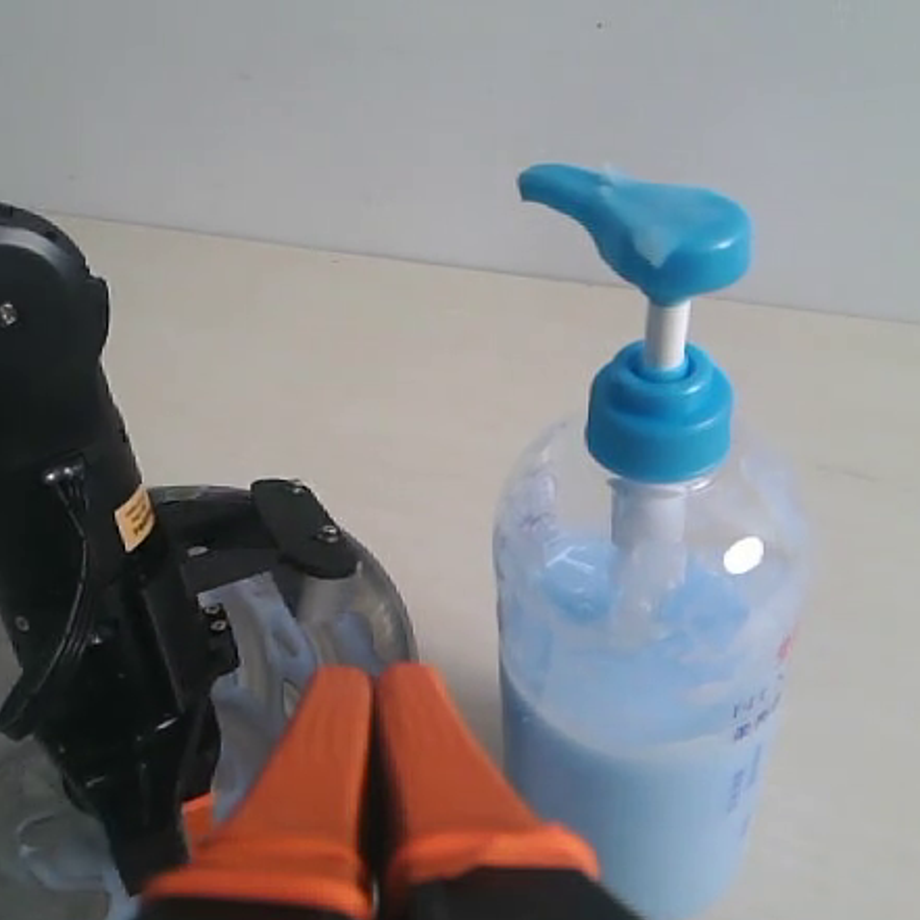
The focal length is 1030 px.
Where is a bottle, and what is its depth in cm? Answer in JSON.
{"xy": [656, 691], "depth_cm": 27.5}
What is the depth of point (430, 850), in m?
0.079
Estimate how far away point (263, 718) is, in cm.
45.0
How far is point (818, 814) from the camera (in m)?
0.394
